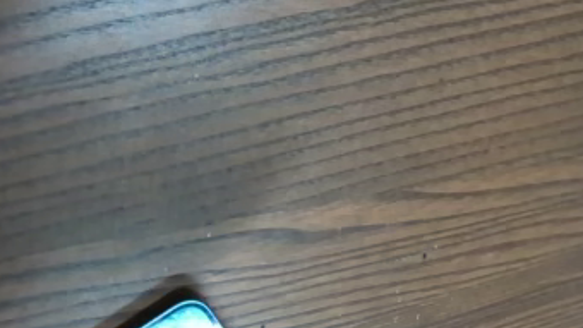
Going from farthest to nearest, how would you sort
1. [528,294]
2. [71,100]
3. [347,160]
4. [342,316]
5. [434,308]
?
1. [528,294]
2. [434,308]
3. [342,316]
4. [347,160]
5. [71,100]

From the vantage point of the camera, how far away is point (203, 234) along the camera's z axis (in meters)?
0.207

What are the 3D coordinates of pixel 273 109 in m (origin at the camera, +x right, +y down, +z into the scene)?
(-0.006, -0.020, 0.205)

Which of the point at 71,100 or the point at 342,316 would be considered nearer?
the point at 71,100

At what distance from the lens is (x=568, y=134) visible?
266 millimetres

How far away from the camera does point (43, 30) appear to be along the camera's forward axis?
0.562 ft

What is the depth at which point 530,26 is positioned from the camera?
0.239 metres

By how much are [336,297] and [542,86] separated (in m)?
0.136

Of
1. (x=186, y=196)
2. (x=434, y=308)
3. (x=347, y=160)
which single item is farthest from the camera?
(x=434, y=308)

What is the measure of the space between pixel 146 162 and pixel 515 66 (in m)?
0.162

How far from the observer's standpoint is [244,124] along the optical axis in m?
0.202

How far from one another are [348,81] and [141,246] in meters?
0.097

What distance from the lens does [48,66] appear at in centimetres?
17.5

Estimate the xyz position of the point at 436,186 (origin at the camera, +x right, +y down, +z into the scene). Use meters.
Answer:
(0.064, 0.010, 0.243)

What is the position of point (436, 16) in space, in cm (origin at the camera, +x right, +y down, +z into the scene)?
(5.8, -5.9, 22.0)

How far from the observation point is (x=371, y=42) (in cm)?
21.2

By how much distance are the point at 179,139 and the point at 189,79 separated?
21 millimetres

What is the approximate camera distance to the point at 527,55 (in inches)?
9.57

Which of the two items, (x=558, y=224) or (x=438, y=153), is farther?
(x=558, y=224)

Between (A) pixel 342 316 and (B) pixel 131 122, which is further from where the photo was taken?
(A) pixel 342 316

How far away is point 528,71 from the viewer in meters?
0.246

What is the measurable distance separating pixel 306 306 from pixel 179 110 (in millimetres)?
98

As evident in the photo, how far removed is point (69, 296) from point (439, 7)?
17.3 centimetres
